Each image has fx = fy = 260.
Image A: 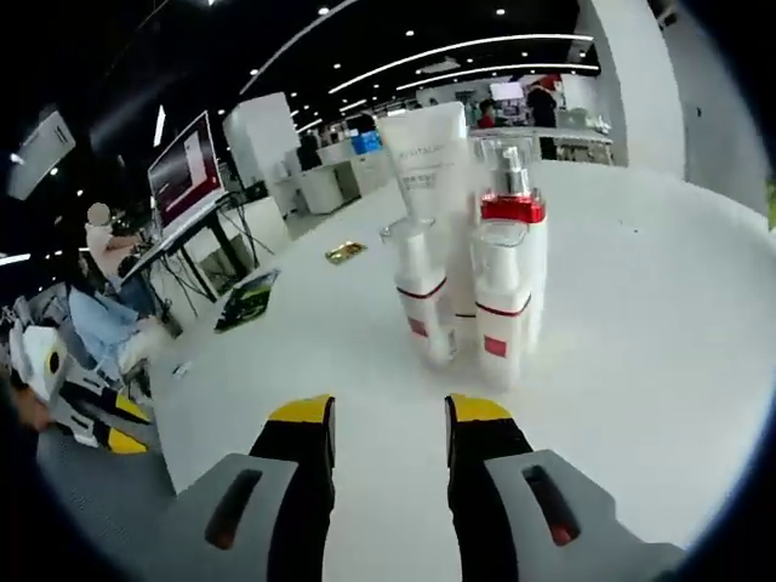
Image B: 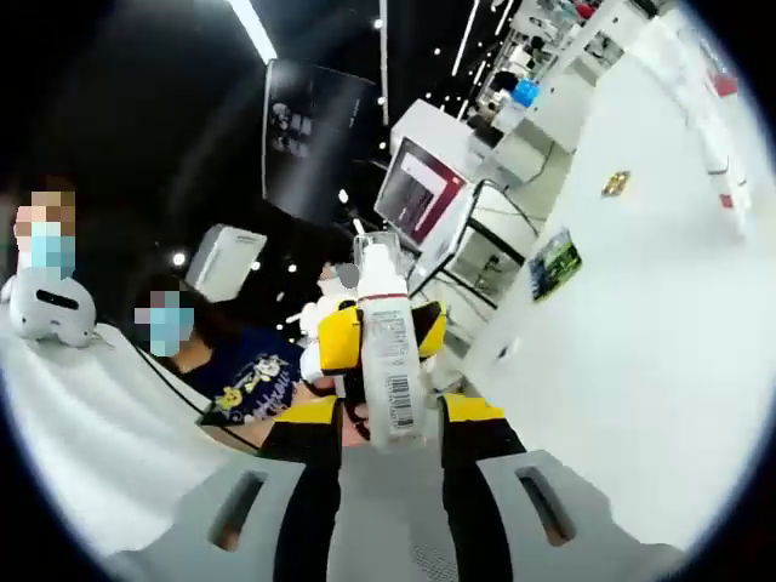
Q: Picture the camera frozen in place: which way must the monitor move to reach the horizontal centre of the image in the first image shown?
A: right
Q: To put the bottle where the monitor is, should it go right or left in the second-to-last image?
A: left
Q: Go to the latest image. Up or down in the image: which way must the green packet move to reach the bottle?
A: down
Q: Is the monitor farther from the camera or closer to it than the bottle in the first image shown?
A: farther
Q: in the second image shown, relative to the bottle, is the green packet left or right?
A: right
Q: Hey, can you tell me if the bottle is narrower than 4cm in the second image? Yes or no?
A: yes
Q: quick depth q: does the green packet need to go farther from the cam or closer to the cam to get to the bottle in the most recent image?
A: closer
